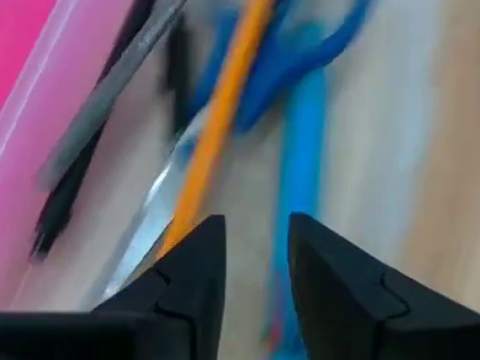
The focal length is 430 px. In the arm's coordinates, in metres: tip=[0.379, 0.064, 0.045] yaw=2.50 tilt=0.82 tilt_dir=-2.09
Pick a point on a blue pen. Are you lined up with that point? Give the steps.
Blue pen: pixel (298, 195)
Where the gripper would land if lowered straight down: (266, 270)
Error right in the image ≈ 0.013 m
Error up in the image ≈ 0.023 m
Image right, in the arm's axes = (cos(yaw), sin(yaw)) = (cos(2.50), sin(2.50)) = (-0.801, 0.598)
Image up, in the arm's axes = (-sin(yaw), cos(yaw)) = (-0.598, -0.801)
Move = error right · image right + error up · image up = 0.013 · (-0.801, 0.598) + 0.023 · (-0.598, -0.801) = (-0.024, -0.011) m
Target = tip + move = (0.379, 0.064) + (-0.024, -0.011) = (0.355, 0.053) m
Distance to move = √((-0.024)² + (-0.011)²) = 0.026 m
Lined up (within 0.02 m)? 0.026 ≥ 0.02, so no
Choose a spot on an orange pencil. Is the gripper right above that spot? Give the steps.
Orange pencil: pixel (224, 117)
Where the gripper would land if lowered straight down: (266, 270)
Error right in the image ≈ -0.011 m
Error up in the image ≈ 0.048 m
Image right, in the arm's axes = (cos(yaw), sin(yaw)) = (cos(2.50), sin(2.50)) = (-0.801, 0.598)
Image up, in the arm's axes = (-sin(yaw), cos(yaw)) = (-0.598, -0.801)
Move = error right · image right + error up · image up = -0.011 · (-0.801, 0.598) + 0.048 · (-0.598, -0.801) = (-0.020, -0.045) m
Target = tip + move = (0.379, 0.064) + (-0.020, -0.045) = (0.359, 0.019) m
Distance to move = √((-0.020)² + (-0.045)²) = 0.049 m
Lined up (within 0.02 m)? 0.049 ≥ 0.02, so no
